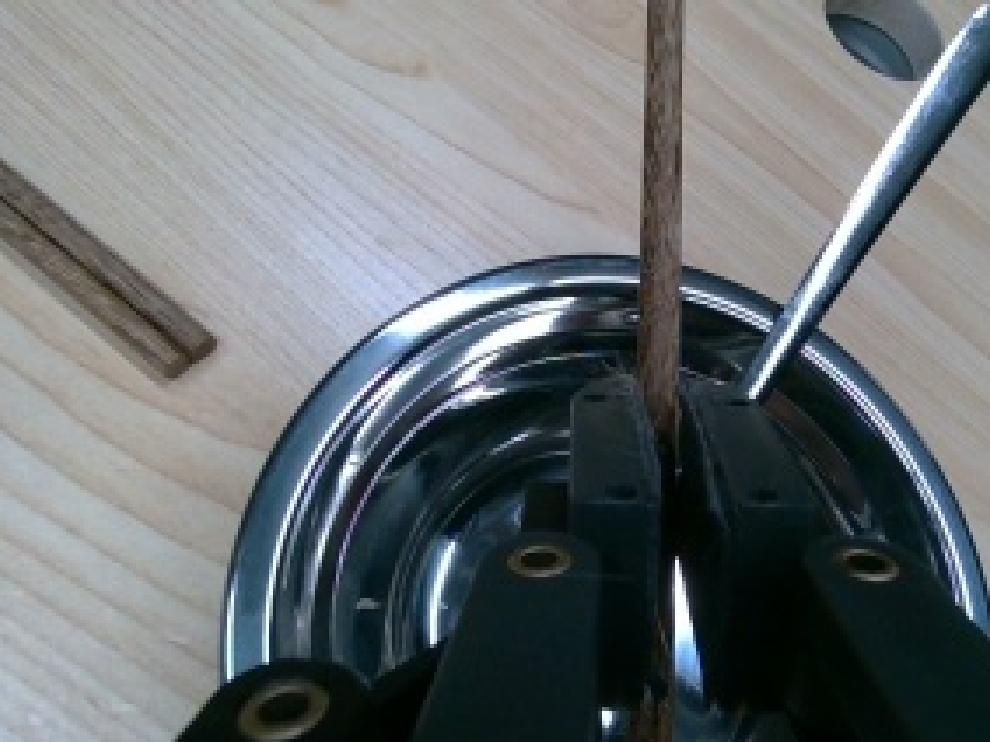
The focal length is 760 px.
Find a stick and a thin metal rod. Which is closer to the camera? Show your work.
Stick: at (96, 278), depth ≈ 17.4 cm
Thin metal rod: at (977, 50), depth ≈ 14.4 cm
Depths: 14.4 < 17.4
Answer: thin metal rod
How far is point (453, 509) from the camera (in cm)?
16.0
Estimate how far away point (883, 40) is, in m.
0.284
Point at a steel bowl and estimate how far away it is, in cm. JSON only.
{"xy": [421, 439], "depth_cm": 14.5}
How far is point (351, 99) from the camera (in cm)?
21.2
